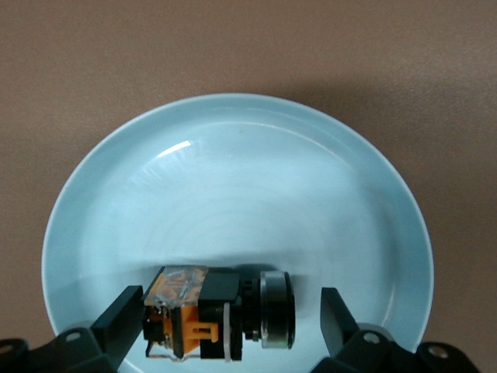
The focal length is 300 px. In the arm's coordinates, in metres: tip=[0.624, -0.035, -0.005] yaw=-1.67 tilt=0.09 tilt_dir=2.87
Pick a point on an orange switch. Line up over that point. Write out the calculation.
Orange switch: pixel (221, 314)
Where the gripper would land: (232, 303)
Offset right in the image ~ -0.001 m
Offset up in the image ~ 0.015 m (measured in the arm's xy plane; from this camera angle, the point appears below the landing spot)
Image right, in the arm's axes = (cos(yaw), sin(yaw)) = (cos(-1.67), sin(-1.67)) = (-0.099, -0.995)
Image up, in the arm's axes = (-sin(yaw), cos(yaw)) = (0.995, -0.099)
Move = offset right * image right + offset up * image up = -0.001 * (-0.099, -0.995) + 0.015 * (0.995, -0.099) = (0.015, 0.000) m
Target = tip + move = (0.624, -0.035) + (0.015, 0.000) = (0.639, -0.035) m
Distance to move = sqrt(0.015**2 + 0.000**2) = 0.015 m
Lined up before moving (within 0.02 m)? 0.015 < 0.02, so yes
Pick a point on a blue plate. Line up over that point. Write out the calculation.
Blue plate: pixel (234, 172)
Where the gripper would land: (232, 303)
Offset right in the image ~ 0.004 m
Offset up in the image ~ 0.074 m
Image right, in the arm's axes = (cos(yaw), sin(yaw)) = (cos(-1.67), sin(-1.67)) = (-0.099, -0.995)
Image up, in the arm's axes = (-sin(yaw), cos(yaw)) = (0.995, -0.099)
Move = offset right * image right + offset up * image up = 0.004 * (-0.099, -0.995) + 0.074 * (0.995, -0.099) = (0.073, -0.011) m
Target = tip + move = (0.624, -0.035) + (0.073, -0.011) = (0.697, -0.046) m
Distance to move = sqrt(0.073**2 + (-0.011)**2) = 0.074 m
Lined up before moving (within 0.02 m)? 0.074 >= 0.02, so no
